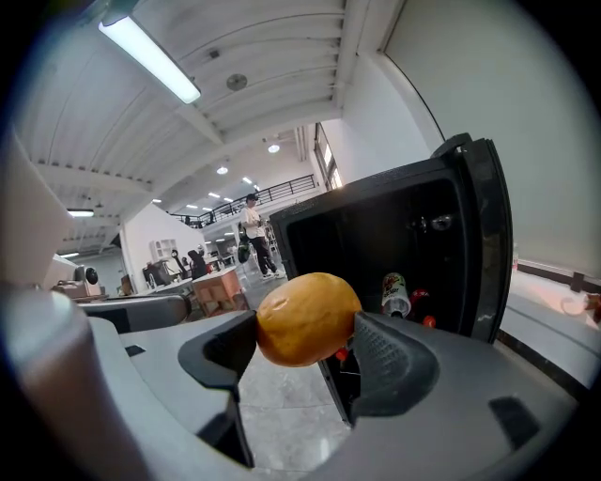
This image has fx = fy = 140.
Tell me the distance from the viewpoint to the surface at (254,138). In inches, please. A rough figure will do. 79
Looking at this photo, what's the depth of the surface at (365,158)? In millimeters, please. 1825
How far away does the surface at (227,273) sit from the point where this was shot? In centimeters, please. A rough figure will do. 208
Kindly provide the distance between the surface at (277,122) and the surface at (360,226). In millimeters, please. 2386
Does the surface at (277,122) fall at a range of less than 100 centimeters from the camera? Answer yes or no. no
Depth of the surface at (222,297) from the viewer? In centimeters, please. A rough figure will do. 191
